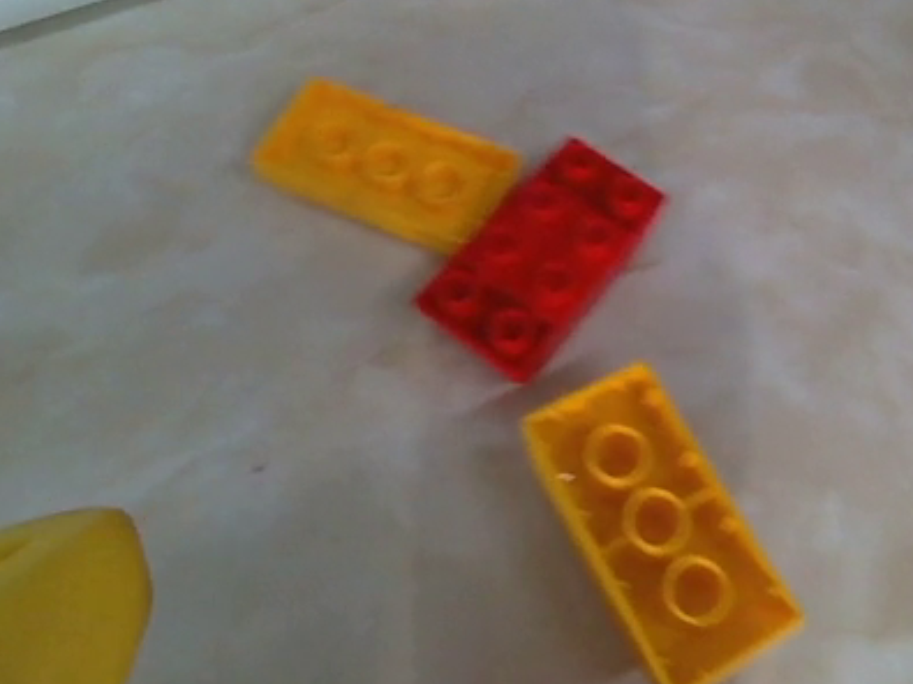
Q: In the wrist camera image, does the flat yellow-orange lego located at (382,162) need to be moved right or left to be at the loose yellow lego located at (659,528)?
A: Right.
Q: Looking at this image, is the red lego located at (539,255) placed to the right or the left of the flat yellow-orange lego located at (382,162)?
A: Right.
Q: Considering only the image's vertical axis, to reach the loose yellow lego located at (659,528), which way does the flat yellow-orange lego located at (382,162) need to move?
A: Down.
